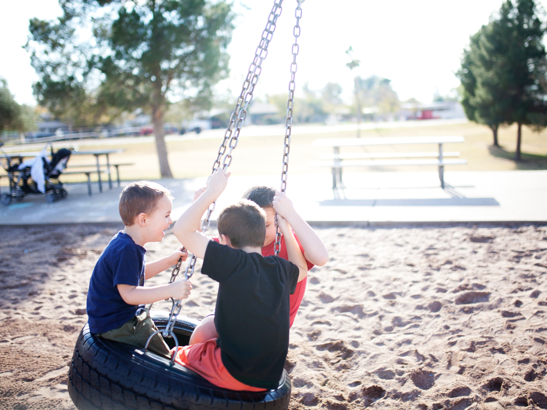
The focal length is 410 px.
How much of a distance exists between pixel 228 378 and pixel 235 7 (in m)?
13.8

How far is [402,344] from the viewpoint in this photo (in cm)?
288

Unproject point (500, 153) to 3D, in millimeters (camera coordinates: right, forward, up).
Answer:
(11440, 20176, 2591)

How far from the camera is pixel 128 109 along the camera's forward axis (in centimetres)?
1277

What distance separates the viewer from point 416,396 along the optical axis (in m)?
2.32

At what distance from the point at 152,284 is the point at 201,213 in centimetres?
289

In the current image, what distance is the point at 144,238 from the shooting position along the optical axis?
6.31 ft

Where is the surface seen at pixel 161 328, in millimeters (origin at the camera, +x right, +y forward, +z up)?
(-627, 2305, -696)

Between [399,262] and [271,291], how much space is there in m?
3.28

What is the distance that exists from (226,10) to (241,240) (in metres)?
13.0

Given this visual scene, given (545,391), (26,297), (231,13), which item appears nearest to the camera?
(545,391)

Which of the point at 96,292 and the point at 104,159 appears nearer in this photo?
the point at 96,292

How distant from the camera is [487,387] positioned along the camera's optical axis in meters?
2.34

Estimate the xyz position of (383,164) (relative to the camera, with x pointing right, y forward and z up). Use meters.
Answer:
(2.40, 8.77, 0.88)

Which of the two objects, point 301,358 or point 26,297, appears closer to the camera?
point 301,358

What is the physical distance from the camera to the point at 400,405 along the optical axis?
225cm

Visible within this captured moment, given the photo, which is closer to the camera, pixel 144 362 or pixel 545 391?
pixel 144 362

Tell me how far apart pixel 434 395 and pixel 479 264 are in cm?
232

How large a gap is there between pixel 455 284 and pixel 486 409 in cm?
178

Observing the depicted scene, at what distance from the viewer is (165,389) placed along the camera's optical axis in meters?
1.61

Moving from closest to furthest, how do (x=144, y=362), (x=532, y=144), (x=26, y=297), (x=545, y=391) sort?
(x=144, y=362), (x=545, y=391), (x=26, y=297), (x=532, y=144)

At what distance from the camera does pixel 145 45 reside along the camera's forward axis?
1236 cm

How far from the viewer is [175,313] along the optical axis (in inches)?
72.0
